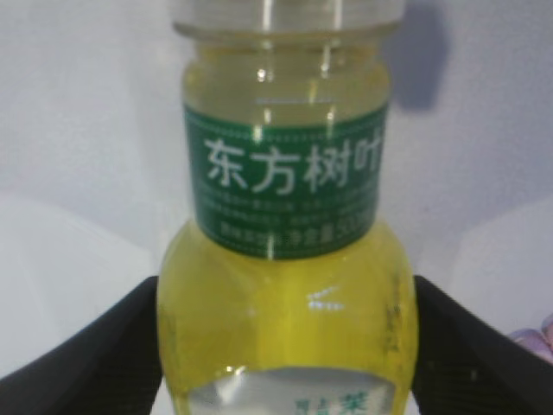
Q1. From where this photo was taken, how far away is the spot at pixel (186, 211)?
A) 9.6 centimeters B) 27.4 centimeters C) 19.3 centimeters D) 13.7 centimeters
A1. D

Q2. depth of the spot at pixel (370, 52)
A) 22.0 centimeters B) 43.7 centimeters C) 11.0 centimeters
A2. C

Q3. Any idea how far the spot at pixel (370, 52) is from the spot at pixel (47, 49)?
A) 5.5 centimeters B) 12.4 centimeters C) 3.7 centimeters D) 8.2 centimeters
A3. D

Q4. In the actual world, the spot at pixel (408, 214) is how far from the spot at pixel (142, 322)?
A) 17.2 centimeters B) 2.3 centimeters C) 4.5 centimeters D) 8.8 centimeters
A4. D

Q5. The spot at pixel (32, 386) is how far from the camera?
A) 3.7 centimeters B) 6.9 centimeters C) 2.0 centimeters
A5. B

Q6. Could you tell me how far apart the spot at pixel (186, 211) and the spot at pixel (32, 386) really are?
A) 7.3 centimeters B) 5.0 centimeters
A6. A

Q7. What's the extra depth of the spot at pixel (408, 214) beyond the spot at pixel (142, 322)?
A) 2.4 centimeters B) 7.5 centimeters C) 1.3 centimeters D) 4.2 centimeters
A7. D

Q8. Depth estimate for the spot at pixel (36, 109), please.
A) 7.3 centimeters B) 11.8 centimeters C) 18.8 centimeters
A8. B

